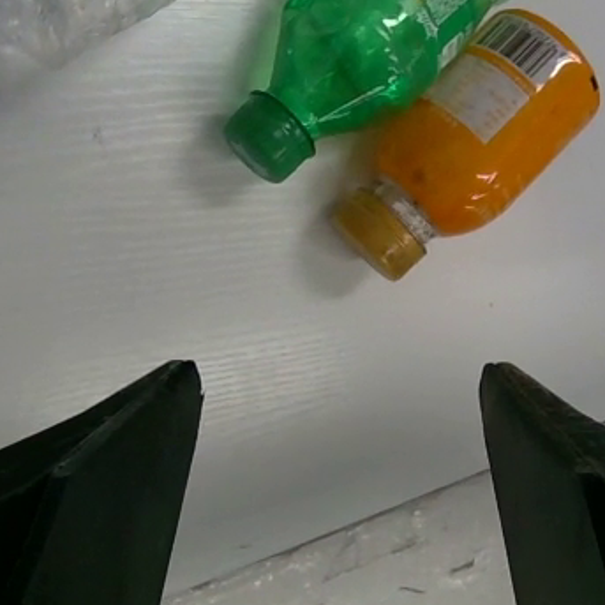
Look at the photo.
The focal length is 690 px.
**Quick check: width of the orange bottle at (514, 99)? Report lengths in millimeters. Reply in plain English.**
The breadth of the orange bottle at (514, 99) is about 57 mm.

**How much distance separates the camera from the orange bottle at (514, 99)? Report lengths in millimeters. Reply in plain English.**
Looking through the camera, the orange bottle at (514, 99) is about 269 mm away.

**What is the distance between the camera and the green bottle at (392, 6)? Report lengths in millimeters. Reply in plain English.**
The camera is separated from the green bottle at (392, 6) by 243 mm.

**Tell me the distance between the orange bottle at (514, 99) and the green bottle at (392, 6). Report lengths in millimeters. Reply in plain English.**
The segment joining the orange bottle at (514, 99) and the green bottle at (392, 6) has a length of 61 mm.

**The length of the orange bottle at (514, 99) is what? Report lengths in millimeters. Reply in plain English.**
The physical length of the orange bottle at (514, 99) comes to roughly 117 mm.

